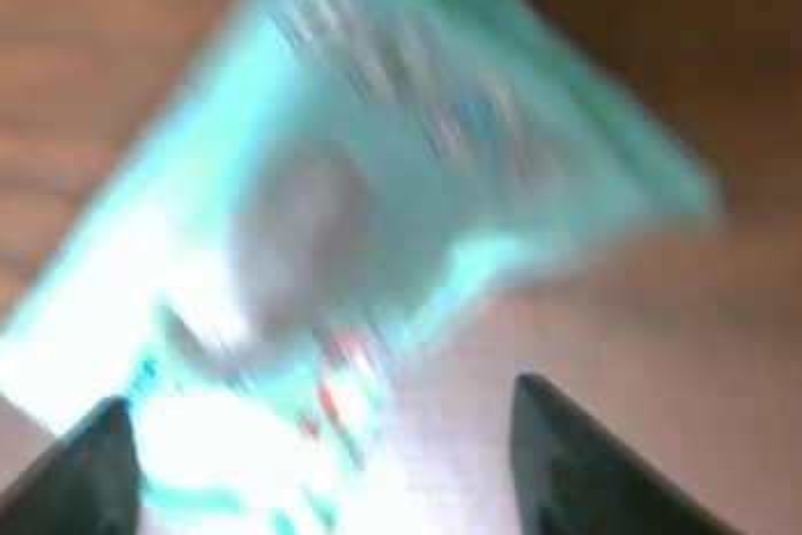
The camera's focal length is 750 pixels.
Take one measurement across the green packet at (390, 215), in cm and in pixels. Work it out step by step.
Actual size ≈ 12.6 cm
Opposite edges: (171, 511), (537, 19)
Size in the image = √((537 − 171)² + (511 − 19)²) = 613 px
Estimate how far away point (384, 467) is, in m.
0.15
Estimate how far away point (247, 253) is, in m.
0.14
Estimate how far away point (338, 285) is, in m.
0.14
